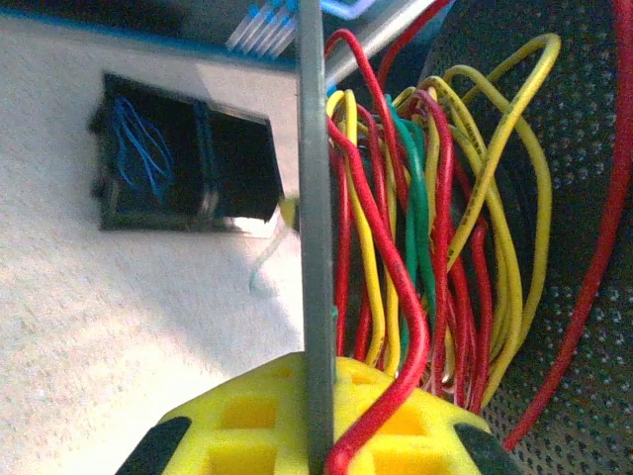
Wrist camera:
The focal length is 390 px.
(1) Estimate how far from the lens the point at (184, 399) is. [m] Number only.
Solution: 0.469
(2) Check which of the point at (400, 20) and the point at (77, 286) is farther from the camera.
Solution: point at (400, 20)
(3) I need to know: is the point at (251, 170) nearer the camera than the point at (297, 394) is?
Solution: No
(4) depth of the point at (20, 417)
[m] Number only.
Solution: 0.364
